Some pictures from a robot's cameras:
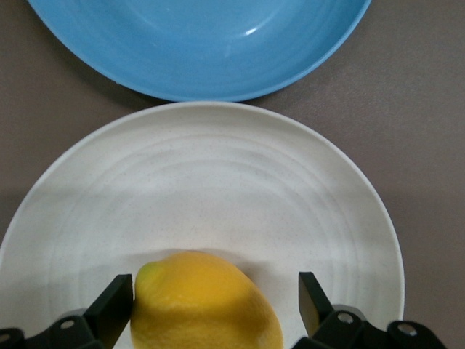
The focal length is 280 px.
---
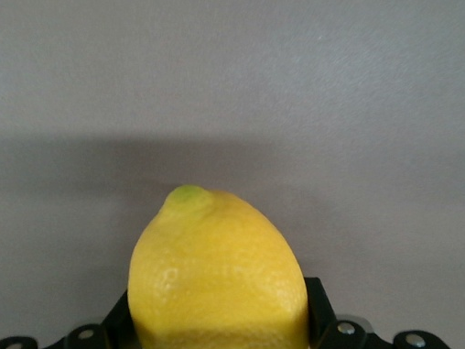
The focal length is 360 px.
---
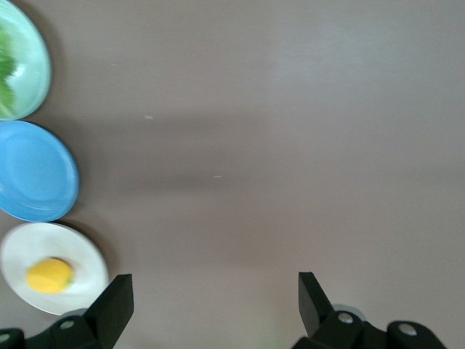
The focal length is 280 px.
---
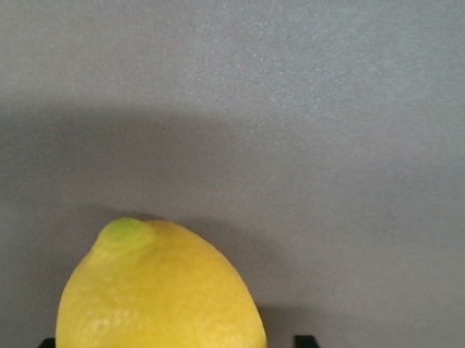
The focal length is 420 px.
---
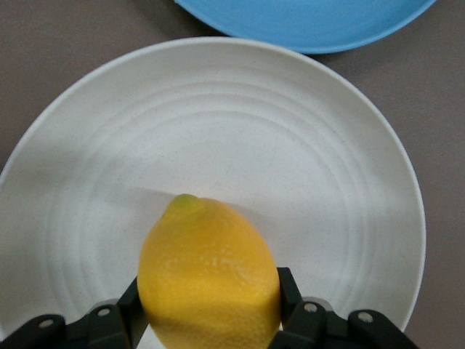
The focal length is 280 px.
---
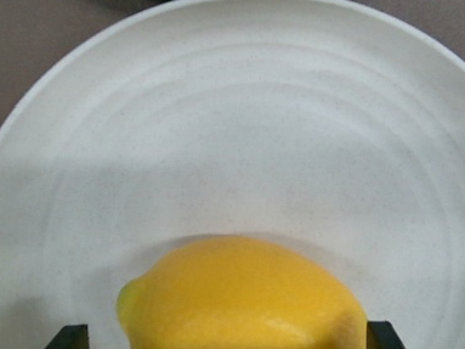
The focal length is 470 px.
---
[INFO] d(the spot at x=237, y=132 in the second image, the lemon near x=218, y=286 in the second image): 8.4 cm
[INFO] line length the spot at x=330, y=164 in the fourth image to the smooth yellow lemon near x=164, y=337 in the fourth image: 8.7 cm
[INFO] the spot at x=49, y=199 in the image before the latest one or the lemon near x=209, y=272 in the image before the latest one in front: The lemon near x=209, y=272 in the image before the latest one
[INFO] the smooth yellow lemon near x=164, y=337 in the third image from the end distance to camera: 11.2 cm
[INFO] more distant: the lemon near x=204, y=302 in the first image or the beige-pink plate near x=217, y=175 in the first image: The beige-pink plate
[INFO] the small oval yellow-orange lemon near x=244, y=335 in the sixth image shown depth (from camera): 14.1 cm
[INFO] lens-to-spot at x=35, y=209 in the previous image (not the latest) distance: 13.6 cm
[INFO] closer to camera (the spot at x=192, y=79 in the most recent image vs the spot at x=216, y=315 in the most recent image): The spot at x=216, y=315 in the most recent image
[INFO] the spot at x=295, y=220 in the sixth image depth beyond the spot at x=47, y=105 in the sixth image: 2.9 cm
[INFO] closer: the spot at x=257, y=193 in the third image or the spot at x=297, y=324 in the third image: The spot at x=257, y=193 in the third image
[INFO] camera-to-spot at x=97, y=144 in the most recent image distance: 18.4 cm
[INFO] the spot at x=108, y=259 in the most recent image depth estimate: 19.8 cm
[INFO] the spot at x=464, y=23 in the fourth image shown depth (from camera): 15.6 cm
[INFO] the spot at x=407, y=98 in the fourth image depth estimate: 15.8 cm
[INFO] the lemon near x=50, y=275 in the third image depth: 54.2 cm
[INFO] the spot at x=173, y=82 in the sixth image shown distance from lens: 17.9 cm
